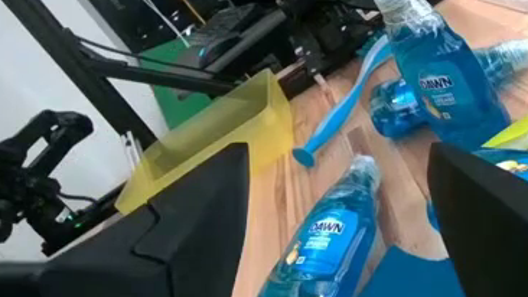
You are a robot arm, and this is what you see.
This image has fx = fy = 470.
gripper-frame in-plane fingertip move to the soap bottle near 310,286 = Left: 1 centimetre, down: 18 centimetres.
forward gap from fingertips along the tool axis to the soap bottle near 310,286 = 15 centimetres.
